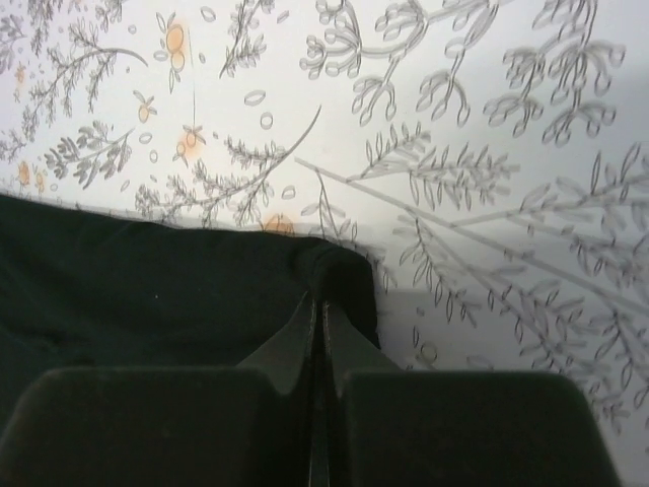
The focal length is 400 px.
**If you measured straight from the spot at pixel column 518, row 110 to the spot at pixel column 30, row 349 with a ruler, what would you get in cm? A rough figure will do.**
Roughly 37 cm.

**Would you say the spot at pixel column 518, row 110 sits under 5 cm away from the camera? (Y/N)**
N

**is the camera less than 6 cm away from the spot at pixel column 627, row 307
(Y/N)**
N

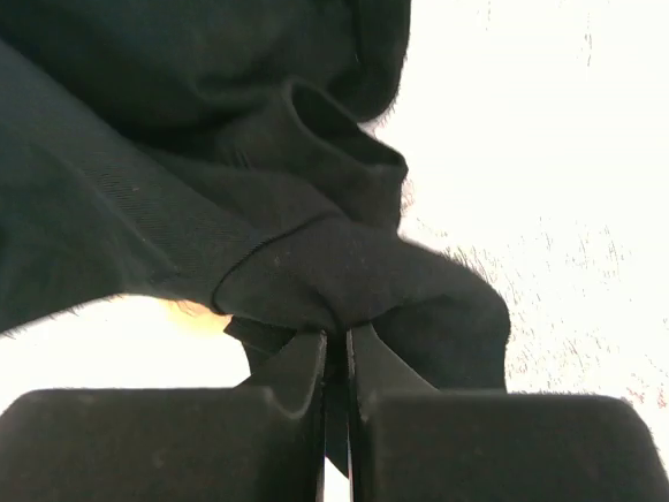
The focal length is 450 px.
**If you measured straight from the spot at pixel column 404, row 165 to the spot at pixel column 217, row 225 with a ruler, what would you get in cm? A rough figure will do.**
Roughly 8 cm.

**Would you say the spot at pixel column 510, row 46 sits under 10 cm away from the camera? (Y/N)**
N

**is the camera less than 41 cm away from the spot at pixel column 291, row 123
(Y/N)**
Y

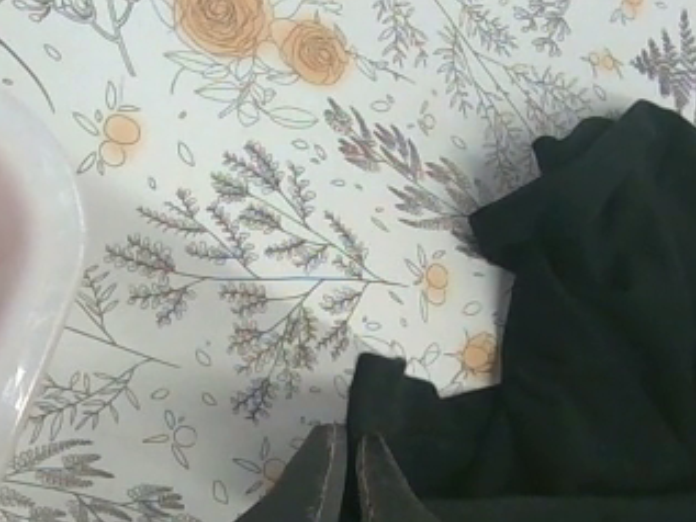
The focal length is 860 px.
**If you measured straight from the spot at pixel column 95, row 189 to the spot at pixel column 126, row 18 with a ruler, what would you get in cm? A rough figure will do.**
Roughly 7 cm.

**Would you say the spot at pixel column 55, row 128 sits under 50 cm away from the camera? (Y/N)**
Y

**is the camera less than 10 cm away from the spot at pixel column 385, row 356
(Y/N)**
N

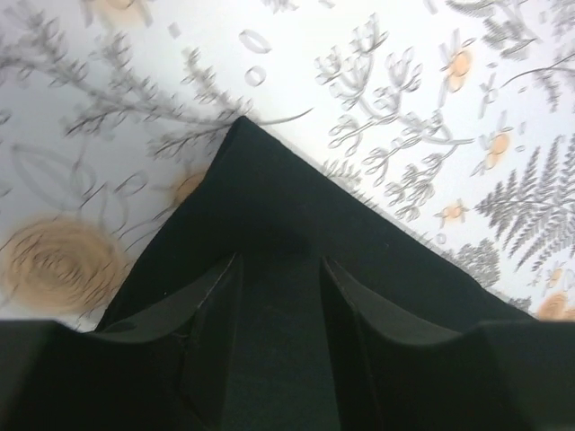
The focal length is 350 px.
**If you measured straight from the spot at pixel column 532, row 353 to the spot at pixel column 173, row 218 with a ruler, what would you get in cm? A rough figure will do.**
Roughly 12 cm.

**Would you say the spot at pixel column 244, row 135 sits under 9.6 cm away from the camera? (Y/N)**
N

**is the camera less than 20 cm away from the spot at pixel column 122, row 104
(Y/N)**
Y

